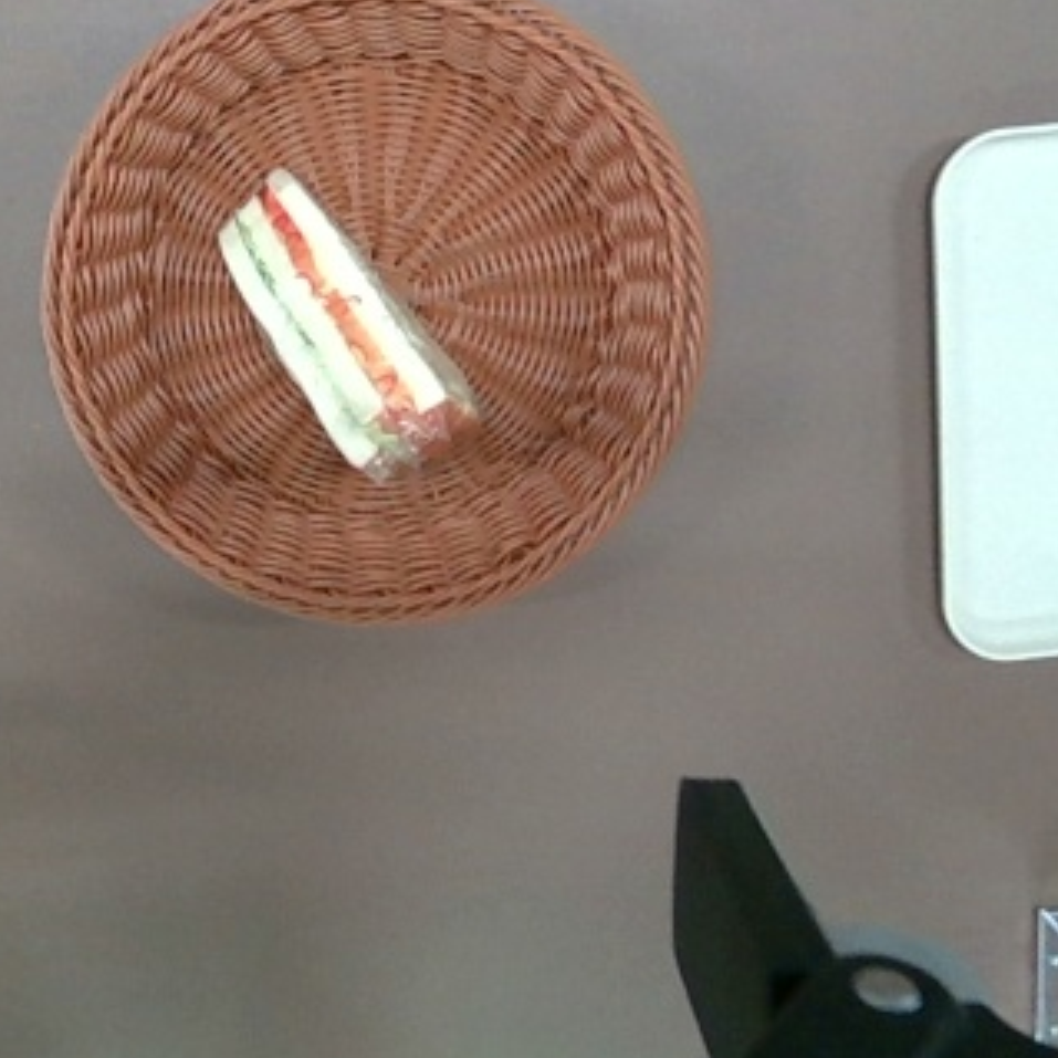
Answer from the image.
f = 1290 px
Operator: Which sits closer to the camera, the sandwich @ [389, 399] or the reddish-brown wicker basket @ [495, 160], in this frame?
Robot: The sandwich
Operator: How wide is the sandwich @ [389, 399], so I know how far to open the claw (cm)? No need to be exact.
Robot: 5cm
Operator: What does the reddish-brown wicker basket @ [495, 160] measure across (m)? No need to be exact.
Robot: 0.29m
